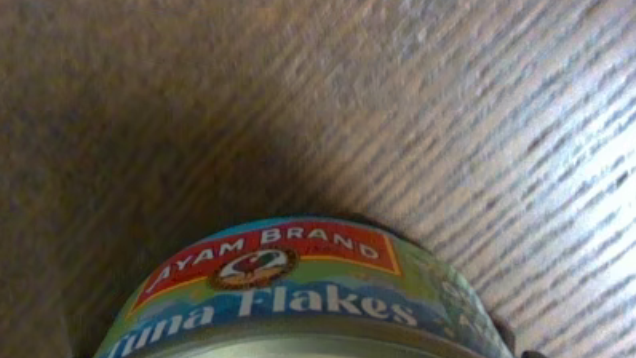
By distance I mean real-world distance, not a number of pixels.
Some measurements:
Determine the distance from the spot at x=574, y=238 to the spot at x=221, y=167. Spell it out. Sixty-one millimetres
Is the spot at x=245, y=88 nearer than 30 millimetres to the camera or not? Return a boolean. False
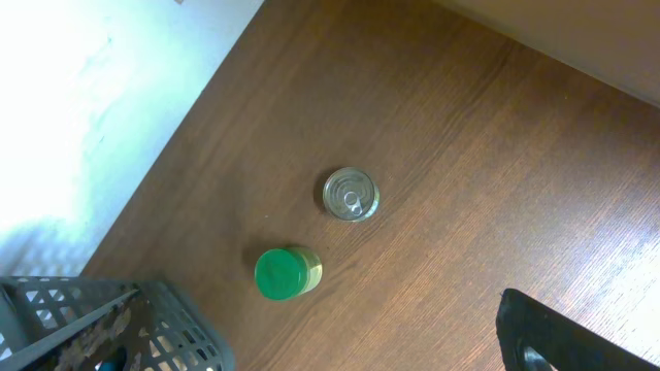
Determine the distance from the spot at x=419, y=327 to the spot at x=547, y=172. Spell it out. Two hundred fifty-seven millimetres
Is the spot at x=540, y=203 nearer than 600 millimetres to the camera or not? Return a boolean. True
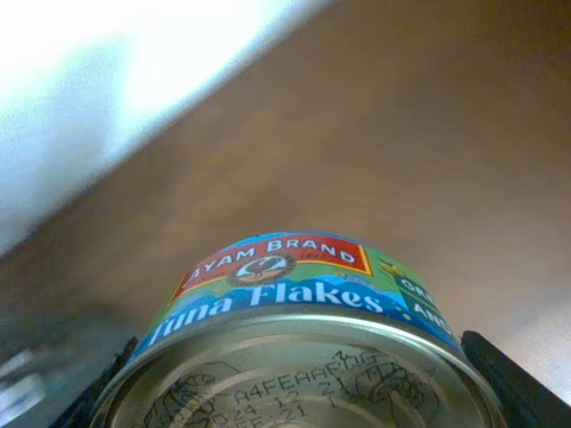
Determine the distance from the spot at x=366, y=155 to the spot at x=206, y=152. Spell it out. One hundred eighty-seven millimetres
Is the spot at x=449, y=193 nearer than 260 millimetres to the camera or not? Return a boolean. False
